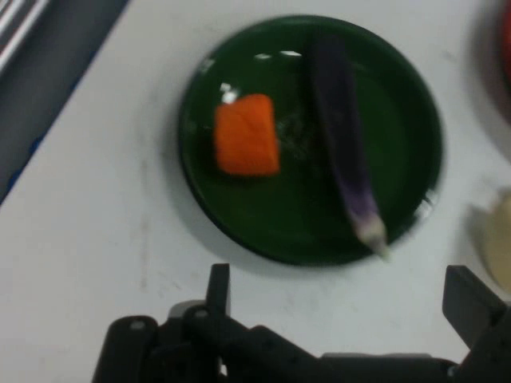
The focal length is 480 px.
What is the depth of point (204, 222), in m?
0.390
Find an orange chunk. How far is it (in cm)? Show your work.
Location: (245, 136)
Edge pixels: (241, 98), (249, 175)
Size in pixels = √((249 − 241)² + (175 − 98)²) = 77 px
Real size ≈ 6.1 cm
Depth = focal length × real size ÷ size in pixels = 480 × 6.1 ÷ 77 = 38.0 cm
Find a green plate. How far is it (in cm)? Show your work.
Location: (288, 217)
Edge pixels: (179, 140), (441, 140)
Size in pixels = 441 − 179 = 262 px
Real size ≈ 20.9 cm
Depth = focal length × real size ÷ size in pixels = 480 × 20.9 ÷ 262 = 38.3 cm
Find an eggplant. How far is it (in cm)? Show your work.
Location: (332, 77)
Edge pixels: (323, 36), (366, 245)
Size in pixels = √((366 − 323)² + (245 − 36)²) = 213 px
Real size ≈ 17.5 cm
Depth = focal length × real size ÷ size in pixels = 480 × 17.5 ÷ 213 = 39.4 cm
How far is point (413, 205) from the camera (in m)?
0.377
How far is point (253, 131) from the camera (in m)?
0.369
